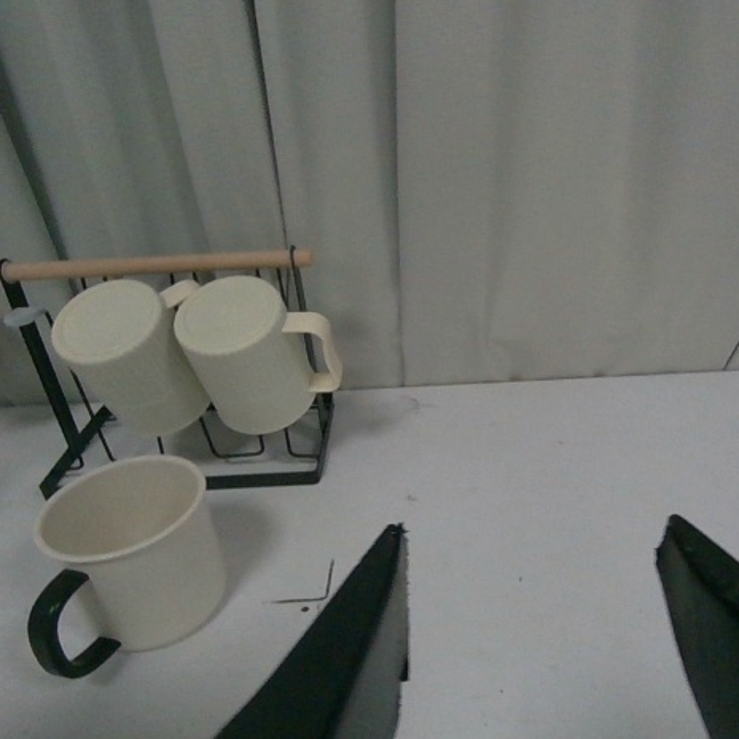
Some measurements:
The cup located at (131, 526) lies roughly 0.401 m from the fingertips.
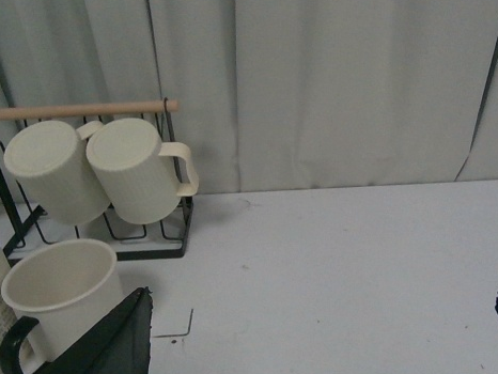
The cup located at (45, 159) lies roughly 0.404 m from the fingertips.
